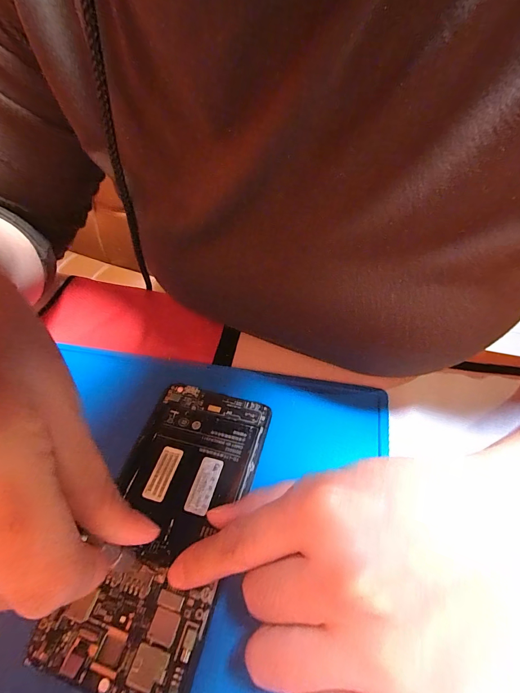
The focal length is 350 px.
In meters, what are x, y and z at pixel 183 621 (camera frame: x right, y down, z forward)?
(-0.033, 0.120, 0.147)

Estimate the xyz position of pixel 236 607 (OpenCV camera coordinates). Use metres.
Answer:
(-0.011, 0.118, 0.153)

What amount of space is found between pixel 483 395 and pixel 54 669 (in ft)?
0.865

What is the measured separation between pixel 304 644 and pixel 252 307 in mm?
187

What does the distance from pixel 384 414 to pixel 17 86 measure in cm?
29.0

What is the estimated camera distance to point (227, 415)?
0.216m

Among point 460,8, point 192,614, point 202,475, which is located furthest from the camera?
point 202,475

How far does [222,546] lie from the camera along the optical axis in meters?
0.140

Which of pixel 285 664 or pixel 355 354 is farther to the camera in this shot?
pixel 355 354

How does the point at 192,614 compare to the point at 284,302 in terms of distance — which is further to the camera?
the point at 284,302

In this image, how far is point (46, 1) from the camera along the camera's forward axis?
164mm

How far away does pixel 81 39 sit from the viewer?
174mm

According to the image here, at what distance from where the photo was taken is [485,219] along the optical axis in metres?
0.133

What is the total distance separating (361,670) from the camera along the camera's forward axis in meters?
0.104

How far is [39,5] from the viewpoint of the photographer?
165 mm

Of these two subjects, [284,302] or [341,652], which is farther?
[284,302]

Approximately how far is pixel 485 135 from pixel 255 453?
172 millimetres

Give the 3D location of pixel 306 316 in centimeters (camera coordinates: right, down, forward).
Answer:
(3.2, -2.0, 23.9)

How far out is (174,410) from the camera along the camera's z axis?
22.0 cm

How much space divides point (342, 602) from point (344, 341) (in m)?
0.155

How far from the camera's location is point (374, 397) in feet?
0.735

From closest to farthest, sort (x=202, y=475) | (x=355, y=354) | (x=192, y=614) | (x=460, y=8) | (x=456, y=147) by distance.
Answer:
1. (x=460, y=8)
2. (x=456, y=147)
3. (x=192, y=614)
4. (x=202, y=475)
5. (x=355, y=354)

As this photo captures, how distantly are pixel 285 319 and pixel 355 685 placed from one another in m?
0.189
